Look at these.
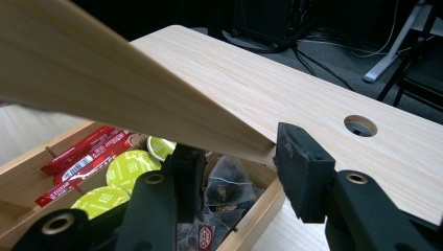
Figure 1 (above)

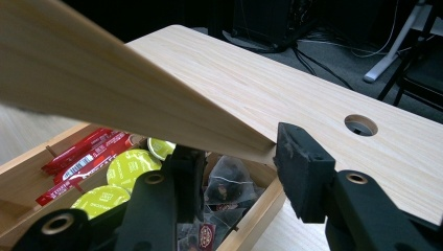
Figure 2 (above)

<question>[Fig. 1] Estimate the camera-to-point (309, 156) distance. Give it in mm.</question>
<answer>Point (309, 156) sits about 73 mm away.</answer>
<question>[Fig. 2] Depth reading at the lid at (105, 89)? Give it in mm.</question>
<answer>The depth is 42 mm.</answer>
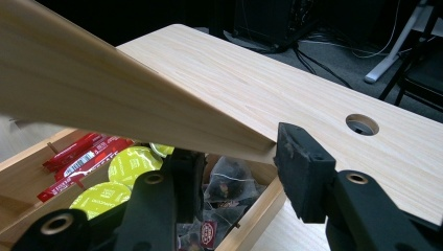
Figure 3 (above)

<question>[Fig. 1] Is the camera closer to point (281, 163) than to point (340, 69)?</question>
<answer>yep</answer>
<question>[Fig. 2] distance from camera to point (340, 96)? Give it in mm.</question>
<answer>Close to 416 mm.</answer>
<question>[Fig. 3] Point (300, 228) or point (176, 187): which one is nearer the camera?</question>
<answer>Point (176, 187).</answer>
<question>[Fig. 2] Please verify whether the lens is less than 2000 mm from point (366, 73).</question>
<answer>yep</answer>
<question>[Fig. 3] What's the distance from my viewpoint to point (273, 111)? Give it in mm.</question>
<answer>Roughly 387 mm from the viewpoint.</answer>
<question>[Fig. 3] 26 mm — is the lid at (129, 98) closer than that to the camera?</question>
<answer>nope</answer>
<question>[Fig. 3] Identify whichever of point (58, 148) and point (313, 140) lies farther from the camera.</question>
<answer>Probably point (58, 148).</answer>
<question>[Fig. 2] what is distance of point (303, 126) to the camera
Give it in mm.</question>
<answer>The depth is 365 mm.</answer>
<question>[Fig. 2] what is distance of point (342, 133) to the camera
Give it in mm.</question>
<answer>Point (342, 133) sits about 351 mm away.</answer>
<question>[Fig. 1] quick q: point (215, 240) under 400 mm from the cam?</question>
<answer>yep</answer>
